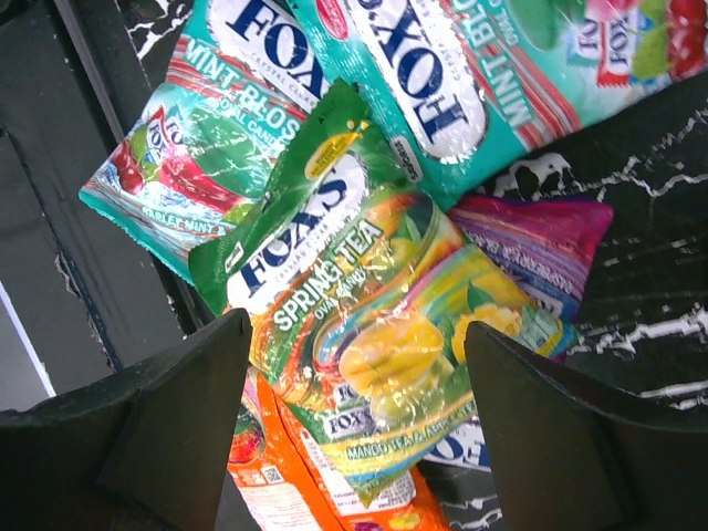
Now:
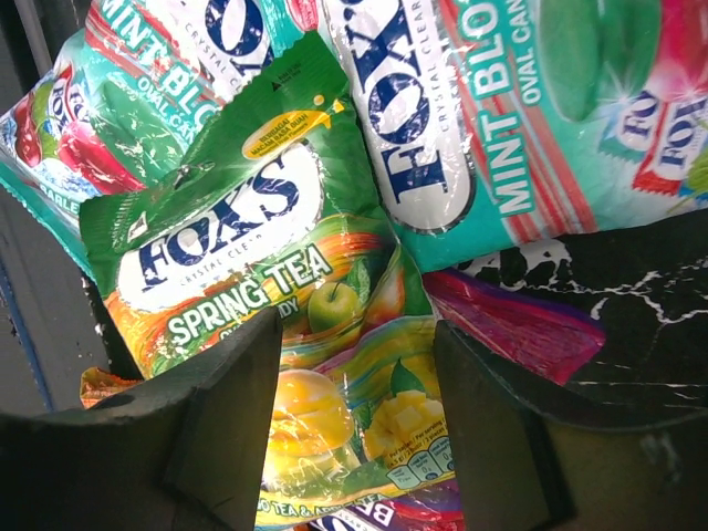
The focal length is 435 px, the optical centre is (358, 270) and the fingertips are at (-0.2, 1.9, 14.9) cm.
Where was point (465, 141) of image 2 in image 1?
[473, 81]
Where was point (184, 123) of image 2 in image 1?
[259, 126]
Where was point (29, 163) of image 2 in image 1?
[132, 192]
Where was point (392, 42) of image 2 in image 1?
[406, 27]
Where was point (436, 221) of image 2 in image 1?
[465, 147]
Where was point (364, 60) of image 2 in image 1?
[389, 45]
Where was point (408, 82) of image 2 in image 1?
[423, 53]
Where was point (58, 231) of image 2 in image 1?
[157, 250]
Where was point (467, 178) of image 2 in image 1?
[481, 108]
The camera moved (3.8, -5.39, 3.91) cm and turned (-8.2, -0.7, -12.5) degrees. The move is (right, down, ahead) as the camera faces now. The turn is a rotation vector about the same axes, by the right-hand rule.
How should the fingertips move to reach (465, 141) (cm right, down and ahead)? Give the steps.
Match in image 1: (473, 81)
Lens distortion: small
With the camera's turn undone = (473, 81) rotated by (8.2, 0.7, 12.5) degrees = (536, 35)
Parallax in y = 35 − 141 = -106 px
Pixels from centre = 35 − 270 = -235 px
Depth = (focal length × move down − pixels from centre × move ahead) ÷ parallax = (435 × (-5.39) − (-235) × 3.91) ÷ (-106) = (-2344.65 − (-918.85)) ÷ (-106) = -1425.8 ÷ (-106) = 13.5 cm
Right of the camera = (x − centre x) × depth ÷ focal length = (465 − 358) × 13.5 ÷ 435 = 3.3 cm
Down from the camera = (y − centre y) × depth ÷ focal length = (141 − 270) × 13.5 ÷ 435 = -4.0 cm
From the fingertips = (right, down, depth) − fingertips = (3.3, -4.0, 13.5) − (-0.2, 1.9, 14.9) = (3.5, -5.9, -1.4) cm
Between the fingers? no
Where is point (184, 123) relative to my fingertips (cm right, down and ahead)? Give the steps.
Match in image 1: (259, 126)
Lens distortion: small
With the camera's turn undone = (259, 126) rotated by (8.2, 0.7, 12.5) degrees = (301, 35)
Parallax in x = 301 − 184 = 117 px
Pixels from centre = 301 − 358 = -57 px
Depth = (focal length × move right − pixels from centre × move ahead) ÷ parallax = (435 × 3.8 − (-57) × 3.91) ÷ 117 = (1653 − (-222.87)) ÷ 117 = 1875.87 ÷ 117 = 16.0 cm
Right of the camera = (x − centre x) × depth ÷ focal length = (184 − 358) × 16.0 ÷ 435 = -6.4 cm
Down from the camera = (y − centre y) × depth ÷ focal length = (123 − 270) × 16.0 ÷ 435 = -5.4 cm
From the fingertips = (right, down, depth) − fingertips = (-6.4, -5.4, 16.0) − (-0.2, 1.9, 14.9) = (-6.2, -7.3, 1.1) cm
Between the fingers? no
